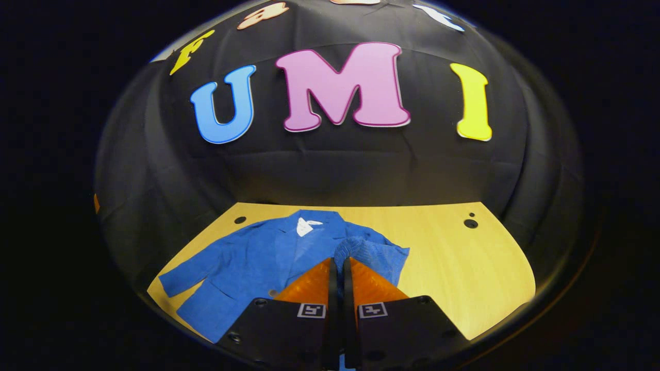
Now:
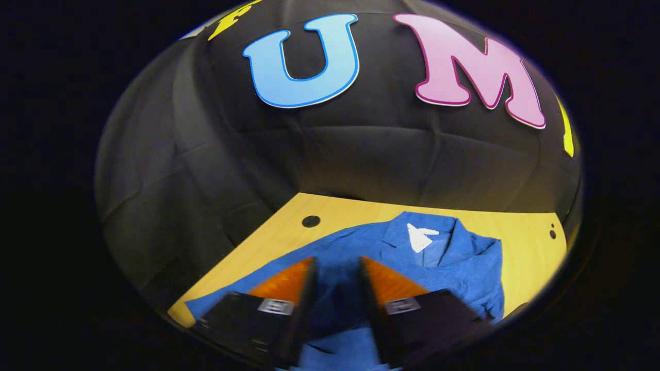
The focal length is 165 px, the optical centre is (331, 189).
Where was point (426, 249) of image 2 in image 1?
[308, 234]
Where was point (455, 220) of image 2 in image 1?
[334, 213]
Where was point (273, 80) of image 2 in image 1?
[208, 123]
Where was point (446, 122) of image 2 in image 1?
[308, 142]
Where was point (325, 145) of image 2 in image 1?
[242, 166]
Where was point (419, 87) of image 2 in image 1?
[286, 122]
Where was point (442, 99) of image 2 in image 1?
[300, 127]
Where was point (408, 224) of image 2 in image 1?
[300, 218]
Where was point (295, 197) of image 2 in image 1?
[234, 205]
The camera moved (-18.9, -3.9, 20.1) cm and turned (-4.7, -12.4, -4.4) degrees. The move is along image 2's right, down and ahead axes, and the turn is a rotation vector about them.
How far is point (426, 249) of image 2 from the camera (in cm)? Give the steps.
Same point in image 1: (308, 234)
Lens distortion: too large to triangulate
Depth by eye ~ 30.5 cm
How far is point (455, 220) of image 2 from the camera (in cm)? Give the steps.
Same point in image 1: (334, 213)
Lens distortion: too large to triangulate
Depth by eye ~ 34.3 cm
